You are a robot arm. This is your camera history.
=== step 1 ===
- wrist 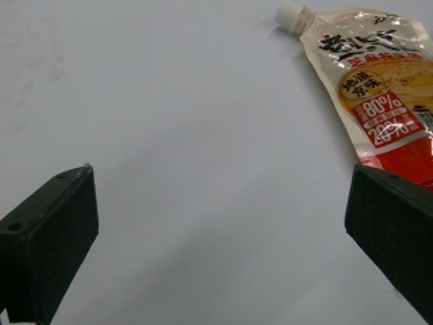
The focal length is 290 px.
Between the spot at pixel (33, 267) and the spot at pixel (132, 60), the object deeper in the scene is the spot at pixel (132, 60).
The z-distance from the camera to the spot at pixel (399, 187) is 0.080 meters.
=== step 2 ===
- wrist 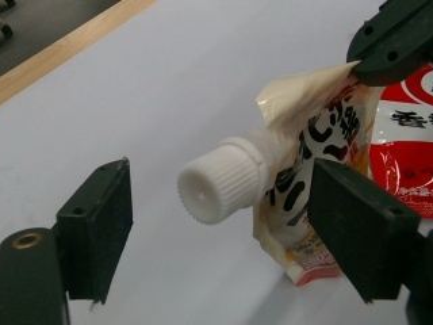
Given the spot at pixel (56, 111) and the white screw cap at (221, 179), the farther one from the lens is the spot at pixel (56, 111).
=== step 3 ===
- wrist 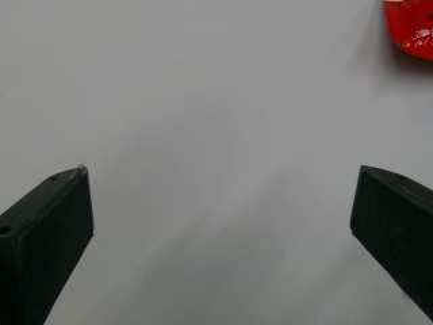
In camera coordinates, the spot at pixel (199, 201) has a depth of 0.148 meters.
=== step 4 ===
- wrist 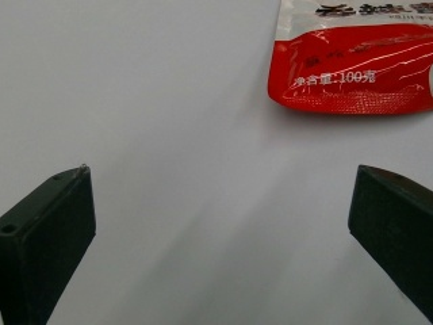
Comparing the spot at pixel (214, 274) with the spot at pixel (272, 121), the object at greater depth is the spot at pixel (272, 121).
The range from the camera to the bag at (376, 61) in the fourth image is 0.149 meters.
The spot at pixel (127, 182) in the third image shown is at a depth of 0.158 meters.
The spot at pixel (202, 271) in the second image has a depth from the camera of 0.207 meters.
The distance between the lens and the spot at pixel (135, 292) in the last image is 0.129 meters.
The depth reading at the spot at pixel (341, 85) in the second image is 0.108 meters.
